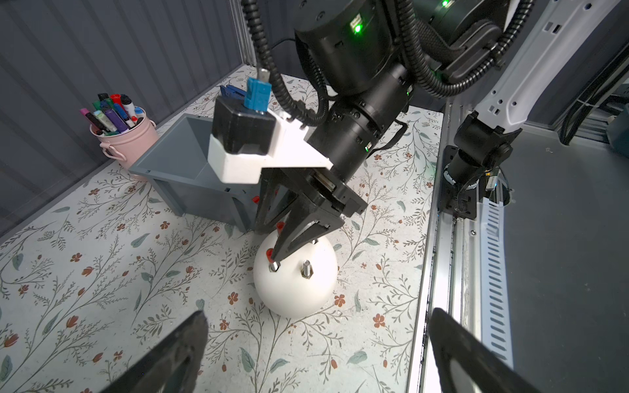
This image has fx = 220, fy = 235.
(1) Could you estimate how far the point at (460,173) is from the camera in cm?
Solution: about 45.6 centimetres
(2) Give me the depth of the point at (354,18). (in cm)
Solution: about 13.5 centimetres
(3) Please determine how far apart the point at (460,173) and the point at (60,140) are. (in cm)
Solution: about 82.0 centimetres
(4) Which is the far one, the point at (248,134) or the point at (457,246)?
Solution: the point at (457,246)
